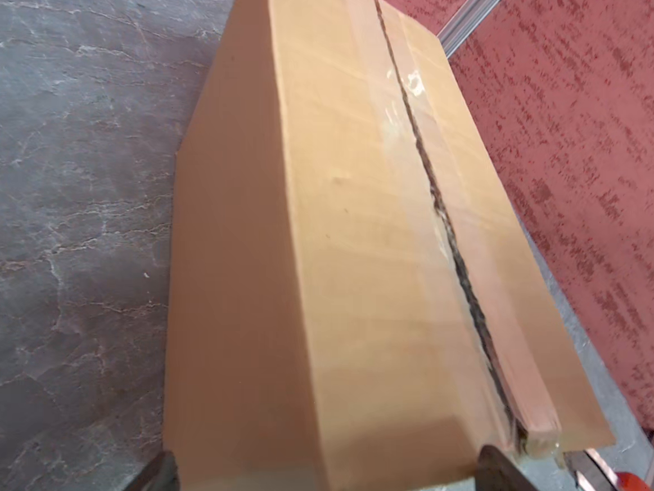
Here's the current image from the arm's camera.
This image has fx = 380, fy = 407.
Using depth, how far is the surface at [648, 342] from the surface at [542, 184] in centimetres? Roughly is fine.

About 28 centimetres.

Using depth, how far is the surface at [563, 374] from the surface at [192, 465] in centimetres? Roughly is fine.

About 15 centimetres.

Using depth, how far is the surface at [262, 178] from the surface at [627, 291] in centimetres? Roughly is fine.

About 69 centimetres.

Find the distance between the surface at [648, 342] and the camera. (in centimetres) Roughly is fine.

About 58 centimetres.

